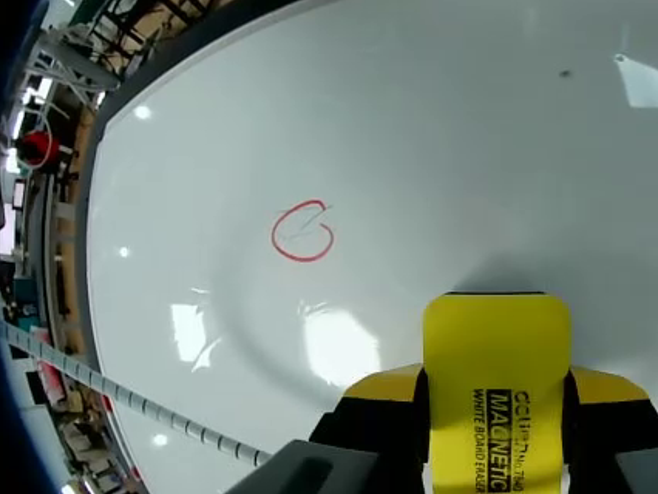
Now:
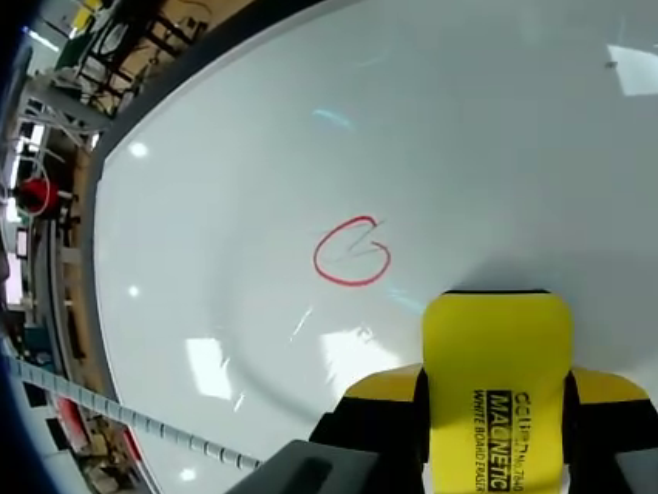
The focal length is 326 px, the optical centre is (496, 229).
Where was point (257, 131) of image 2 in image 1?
[257, 113]
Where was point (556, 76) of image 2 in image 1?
[554, 83]
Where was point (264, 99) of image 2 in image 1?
[268, 81]
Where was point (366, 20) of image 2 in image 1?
[373, 12]
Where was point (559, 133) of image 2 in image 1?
[550, 141]
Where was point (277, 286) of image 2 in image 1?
[263, 265]
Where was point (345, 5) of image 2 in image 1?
out of view
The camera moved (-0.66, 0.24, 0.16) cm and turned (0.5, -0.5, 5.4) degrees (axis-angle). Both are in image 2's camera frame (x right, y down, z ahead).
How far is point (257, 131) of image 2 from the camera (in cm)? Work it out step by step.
In image 1: (257, 113)
Lens distortion: too large to triangulate
Depth ≈ 14.0 cm
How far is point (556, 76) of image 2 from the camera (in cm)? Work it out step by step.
In image 1: (554, 83)
Lens distortion: too large to triangulate
Depth ≈ 13.8 cm
